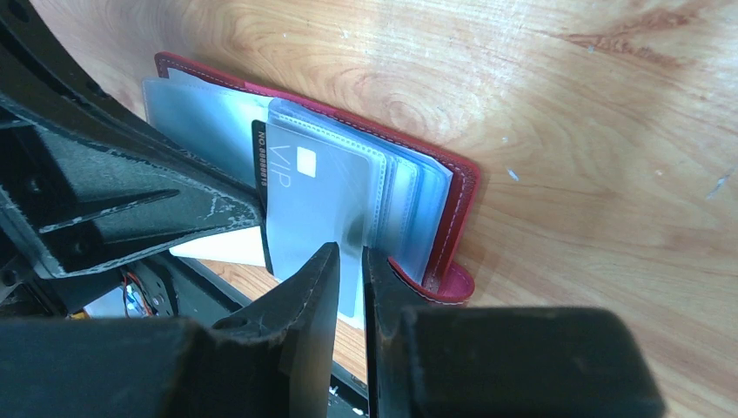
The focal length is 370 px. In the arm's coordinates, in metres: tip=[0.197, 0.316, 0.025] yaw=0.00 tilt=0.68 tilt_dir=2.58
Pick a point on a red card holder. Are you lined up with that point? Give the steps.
Red card holder: at (446, 287)
Where the gripper would land if lowered vertically: (356, 247)
Gap right in the picture ≈ 0.039 m
Gap up in the picture ≈ -0.005 m
Picture right, in the arm's axes = (cos(yaw), sin(yaw)) = (cos(0.00), sin(0.00)) = (1.000, 0.000)
Picture up, in the arm's axes = (-sin(yaw), cos(yaw)) = (0.000, 1.000)
Move = gap right × picture right + gap up × picture up = 0.039 × (1.000, 0.000) + (-0.005) × (0.000, 1.000) = (0.039, -0.005) m
Target = tip + move = (0.197, 0.316) + (0.039, -0.005) = (0.236, 0.311) m
Distance to move = √(0.039² + (-0.005)²) = 0.039 m
Lined up (within 0.02 m)? 0.039 ≥ 0.02, so no
